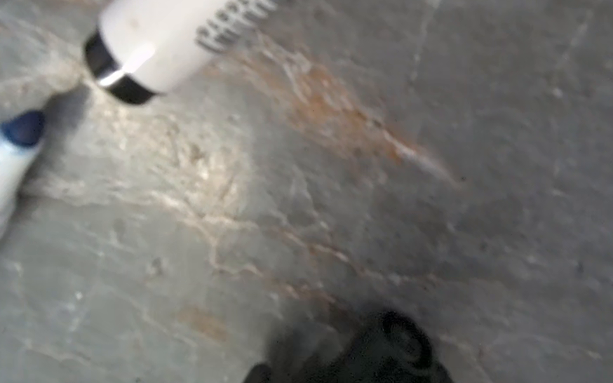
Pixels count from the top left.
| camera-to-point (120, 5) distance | 0.06 meters |
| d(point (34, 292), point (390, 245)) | 0.07 meters |
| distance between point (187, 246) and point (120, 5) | 0.04 meters |
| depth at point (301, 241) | 0.09 meters |
